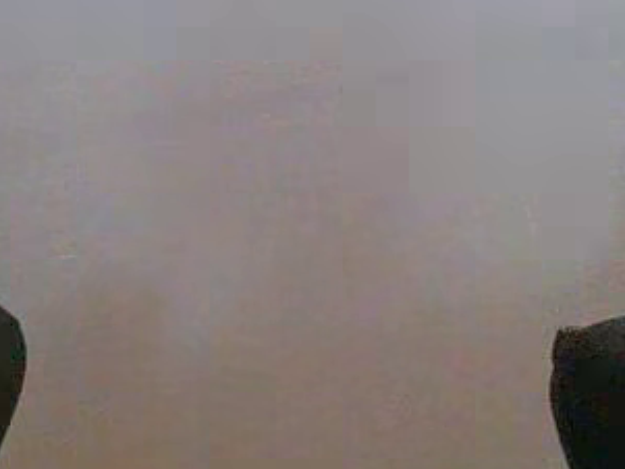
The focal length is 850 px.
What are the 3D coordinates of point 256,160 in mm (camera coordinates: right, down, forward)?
(-31, -39, 460)

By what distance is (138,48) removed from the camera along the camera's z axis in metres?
0.417

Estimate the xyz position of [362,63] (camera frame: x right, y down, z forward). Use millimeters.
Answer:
(24, -85, 438)

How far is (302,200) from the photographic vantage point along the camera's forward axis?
18.79 inches

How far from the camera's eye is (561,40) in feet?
1.463

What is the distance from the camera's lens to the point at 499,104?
46.1 centimetres

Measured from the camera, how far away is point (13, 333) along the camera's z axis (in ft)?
0.311

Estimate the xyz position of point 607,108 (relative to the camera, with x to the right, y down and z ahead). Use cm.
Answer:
(15.3, -6.5, 46.9)

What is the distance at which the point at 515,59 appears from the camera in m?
0.448

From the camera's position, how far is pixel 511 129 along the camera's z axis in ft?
1.539

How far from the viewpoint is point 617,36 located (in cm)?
44.8

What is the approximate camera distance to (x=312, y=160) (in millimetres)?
465
